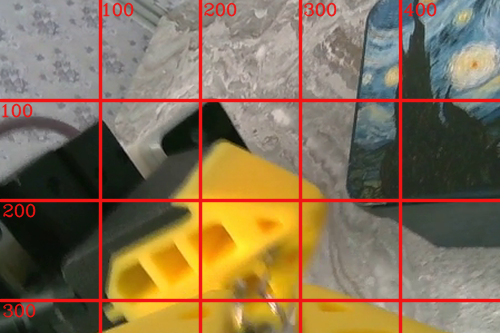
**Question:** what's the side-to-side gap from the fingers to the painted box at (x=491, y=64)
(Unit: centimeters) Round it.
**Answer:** 10 right

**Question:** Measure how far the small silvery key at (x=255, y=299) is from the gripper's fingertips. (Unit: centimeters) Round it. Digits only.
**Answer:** 3

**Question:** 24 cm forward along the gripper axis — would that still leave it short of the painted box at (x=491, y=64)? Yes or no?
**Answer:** No.

